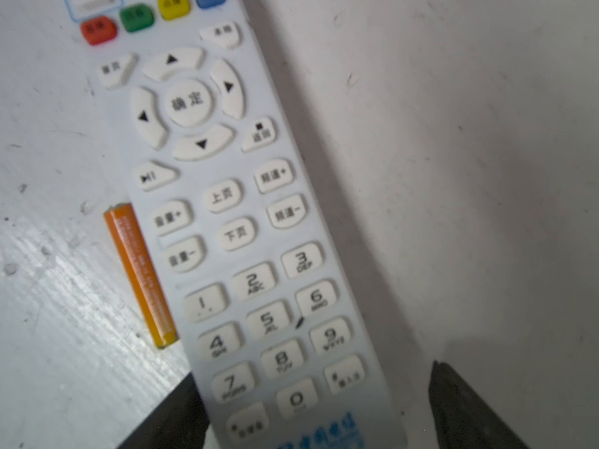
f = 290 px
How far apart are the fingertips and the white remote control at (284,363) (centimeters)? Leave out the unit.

2.3

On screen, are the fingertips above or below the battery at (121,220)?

below

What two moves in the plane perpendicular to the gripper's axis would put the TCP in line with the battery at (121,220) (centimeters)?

left: 6.0, up: 4.6

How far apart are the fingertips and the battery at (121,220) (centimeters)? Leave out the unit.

7.8

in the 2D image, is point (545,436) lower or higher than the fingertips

lower

